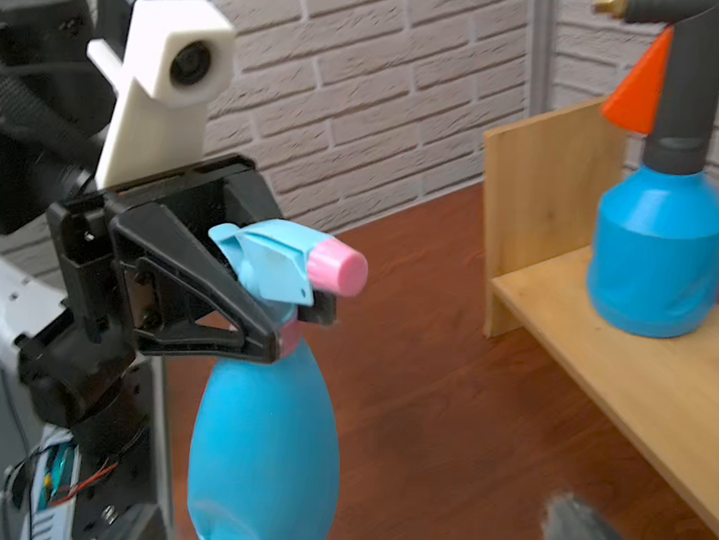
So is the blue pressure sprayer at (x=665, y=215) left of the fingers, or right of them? Looks like right.
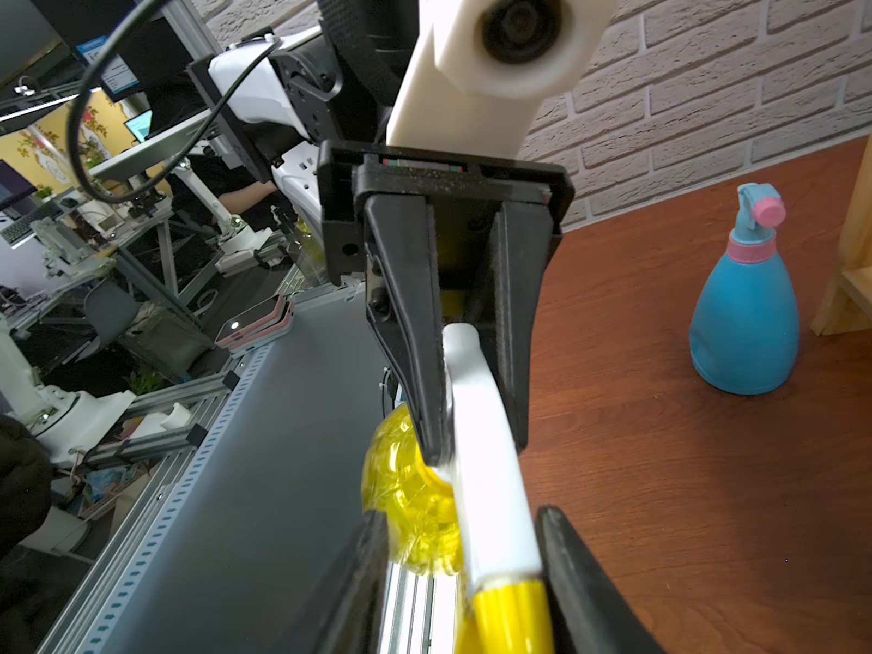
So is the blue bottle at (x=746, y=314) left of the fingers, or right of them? Looks like right.
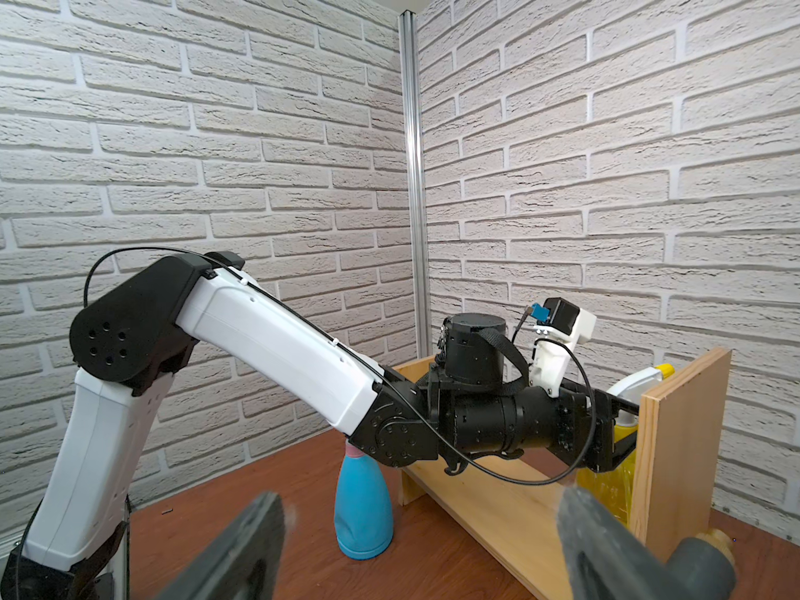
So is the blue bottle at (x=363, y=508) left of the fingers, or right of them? Looks like left.
